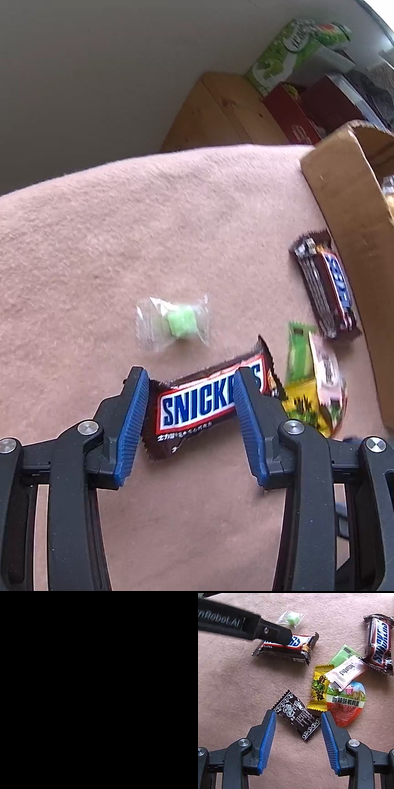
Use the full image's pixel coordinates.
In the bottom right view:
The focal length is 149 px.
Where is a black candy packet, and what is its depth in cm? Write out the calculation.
Location: (296, 715)
Endpoints: (279, 699), (315, 732)
Size in pixels = sqrt((315 - 279)^2 + (732 - 699)^2) = 49 px
Actual size ≈ 5.1 cm
Depth = focal length * actual size / size in pixels = 149 * 5.1 / 49 = 15.5 cm
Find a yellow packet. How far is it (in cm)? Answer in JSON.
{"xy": [319, 688], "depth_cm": 14.3}
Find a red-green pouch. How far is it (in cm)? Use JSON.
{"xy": [347, 705], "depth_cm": 13.1}
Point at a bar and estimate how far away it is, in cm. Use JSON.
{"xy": [294, 645], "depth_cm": 15.4}
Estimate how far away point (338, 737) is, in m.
0.09
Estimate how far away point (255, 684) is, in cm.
17.5
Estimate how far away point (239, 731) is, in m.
0.16
